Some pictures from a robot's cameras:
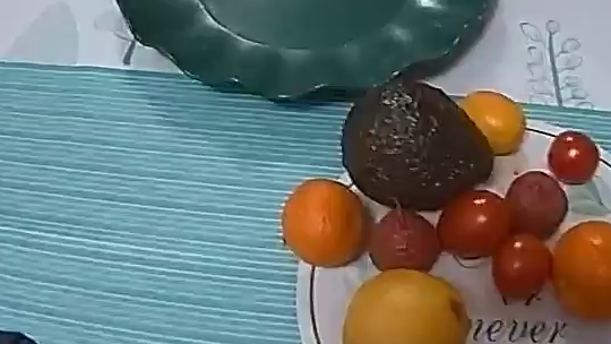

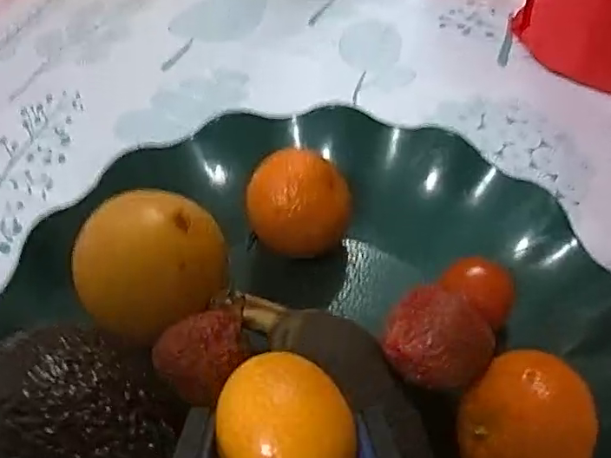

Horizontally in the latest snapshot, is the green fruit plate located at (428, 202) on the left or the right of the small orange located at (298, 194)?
right
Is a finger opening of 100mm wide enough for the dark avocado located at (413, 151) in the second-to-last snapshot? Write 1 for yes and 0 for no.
1
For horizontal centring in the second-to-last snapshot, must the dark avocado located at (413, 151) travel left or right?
left
